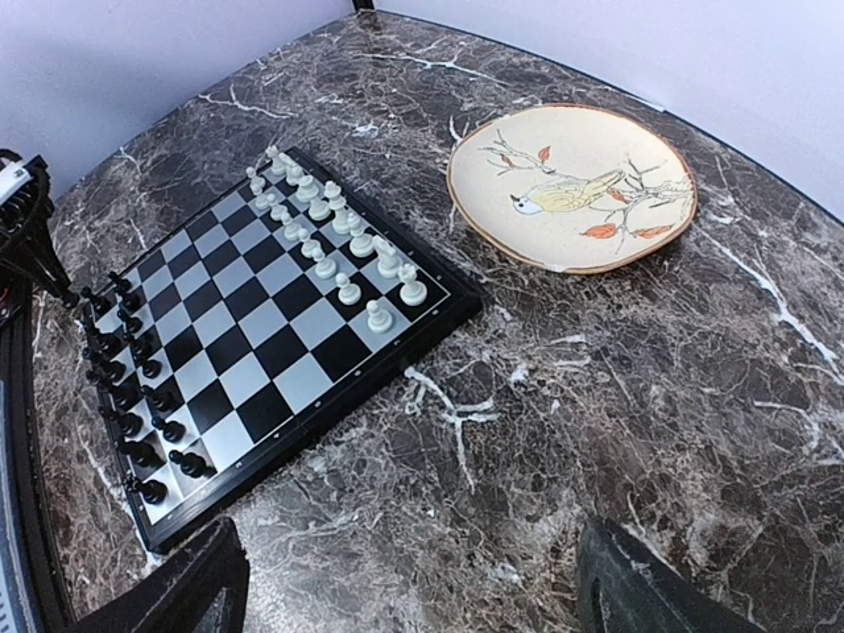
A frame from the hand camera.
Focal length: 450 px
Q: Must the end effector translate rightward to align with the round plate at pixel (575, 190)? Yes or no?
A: yes
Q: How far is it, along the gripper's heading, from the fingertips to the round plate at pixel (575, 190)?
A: Approx. 0.284 m.
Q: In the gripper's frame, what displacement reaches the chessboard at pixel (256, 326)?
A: 0.113 m left; 0.056 m down; 0.221 m forward.
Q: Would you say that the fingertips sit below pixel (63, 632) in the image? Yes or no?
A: No.
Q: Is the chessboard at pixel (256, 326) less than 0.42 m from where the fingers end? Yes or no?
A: yes
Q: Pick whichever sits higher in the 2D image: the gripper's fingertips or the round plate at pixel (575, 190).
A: The round plate at pixel (575, 190).
